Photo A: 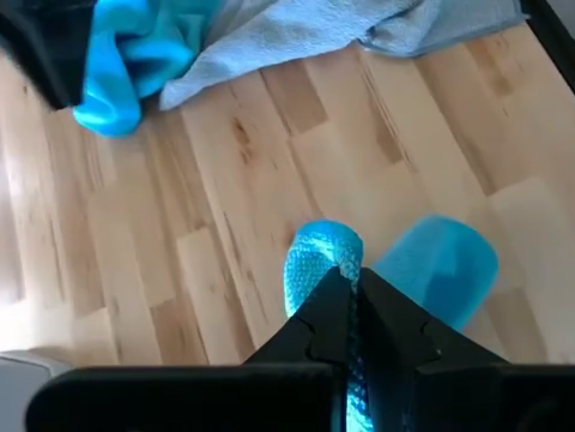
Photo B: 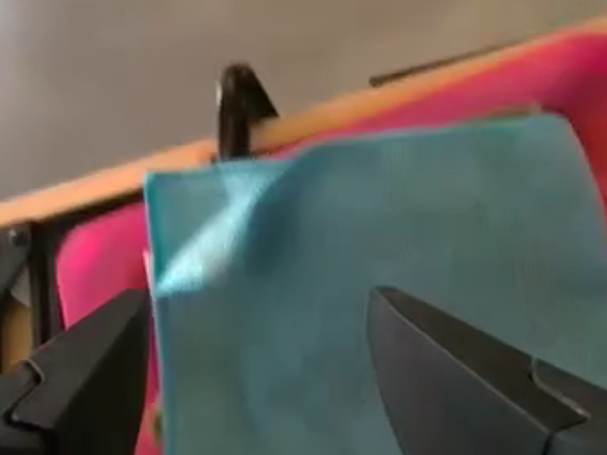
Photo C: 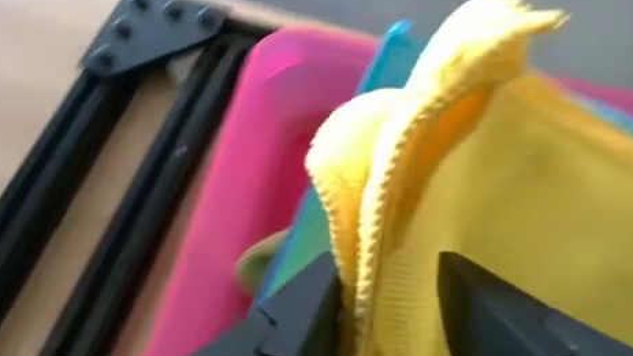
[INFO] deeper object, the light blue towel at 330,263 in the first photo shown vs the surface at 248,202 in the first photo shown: The surface at 248,202 in the first photo shown.
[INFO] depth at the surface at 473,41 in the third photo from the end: 31.8 cm.
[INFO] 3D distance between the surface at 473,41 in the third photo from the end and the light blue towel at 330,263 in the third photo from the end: 30.6 cm.
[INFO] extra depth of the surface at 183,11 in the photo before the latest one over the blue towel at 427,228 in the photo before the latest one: 128.1 cm.
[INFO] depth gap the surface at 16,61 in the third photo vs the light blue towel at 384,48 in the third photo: 9.1 cm.
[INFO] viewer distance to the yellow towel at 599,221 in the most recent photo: 11.4 cm.
